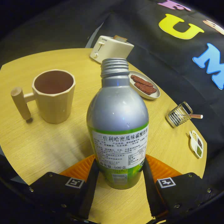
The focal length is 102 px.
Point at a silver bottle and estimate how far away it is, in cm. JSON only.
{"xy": [118, 124], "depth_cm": 7.8}
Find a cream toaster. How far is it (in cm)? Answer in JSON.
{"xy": [110, 48], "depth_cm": 35.4}
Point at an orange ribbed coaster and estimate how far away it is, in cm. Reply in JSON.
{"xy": [79, 169], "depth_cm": 9.5}
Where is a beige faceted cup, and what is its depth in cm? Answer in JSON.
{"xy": [54, 98], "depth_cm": 14.1}
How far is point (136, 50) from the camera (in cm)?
59.4
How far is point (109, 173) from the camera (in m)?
0.102
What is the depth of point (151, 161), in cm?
11.7
